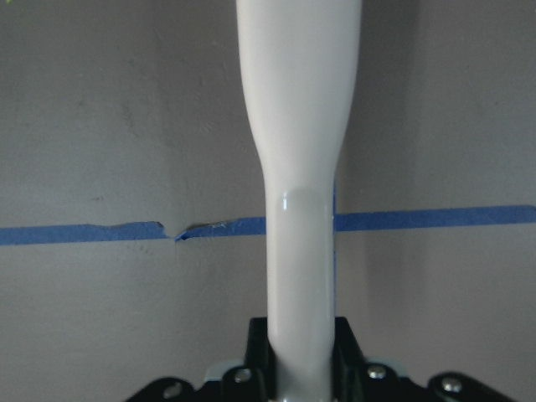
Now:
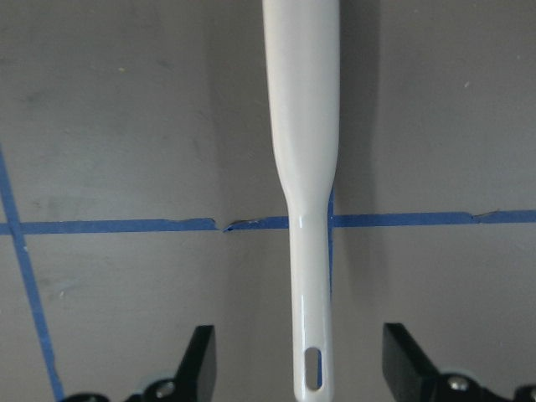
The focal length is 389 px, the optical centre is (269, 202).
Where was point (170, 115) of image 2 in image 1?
[85, 67]
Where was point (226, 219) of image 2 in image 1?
[179, 223]
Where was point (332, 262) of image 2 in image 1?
[336, 282]
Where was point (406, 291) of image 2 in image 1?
[442, 320]
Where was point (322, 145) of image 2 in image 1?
[314, 94]
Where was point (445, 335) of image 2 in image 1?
[495, 379]
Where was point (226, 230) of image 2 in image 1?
[179, 239]
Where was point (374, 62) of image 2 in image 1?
out of view
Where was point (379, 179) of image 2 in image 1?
[403, 159]
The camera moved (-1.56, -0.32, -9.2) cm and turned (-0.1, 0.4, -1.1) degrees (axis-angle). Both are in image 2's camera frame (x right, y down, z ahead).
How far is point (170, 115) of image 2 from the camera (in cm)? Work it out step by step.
Same point in image 1: (85, 67)
Lens distortion: small
With the camera's turn undone = (85, 67) rotated by (0.1, -0.4, 1.1) degrees = (84, 62)
Parallax in x = 84 − 170 = -86 px
Pixels from centre = 84 − 269 = -185 px
Depth = (focal length × move right − pixels from centre × move ahead) / parallax = (389 × (-1.56) − (-185) × (-9.2)) / (-86) = (-606.84 − 1702) / (-86) = -2308.84 / (-86) = 26.8 cm
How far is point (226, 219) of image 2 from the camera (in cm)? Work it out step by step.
Same point in image 1: (179, 223)
Lens distortion: small
With the camera's turn undone = (179, 223) rotated by (0.1, -0.4, 1.1) degrees = (176, 221)
Parallax in x = 176 − 226 = -50 px
Pixels from centre = 176 − 269 = -93 px
Depth = (focal length × move right − pixels from centre × move ahead) / parallax = (389 × (-1.56) − (-93) × (-9.2)) / (-50) = (-606.84 − 855.6) / (-50) = -1462.44 / (-50) = 29.2 cm
